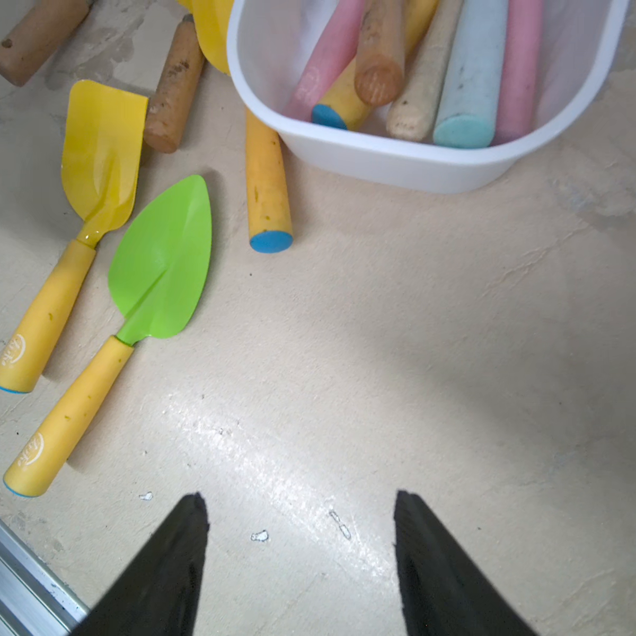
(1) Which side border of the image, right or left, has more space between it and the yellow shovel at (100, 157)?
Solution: Right
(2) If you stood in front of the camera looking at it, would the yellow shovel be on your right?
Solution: Yes
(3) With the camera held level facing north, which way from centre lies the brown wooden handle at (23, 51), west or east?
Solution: West
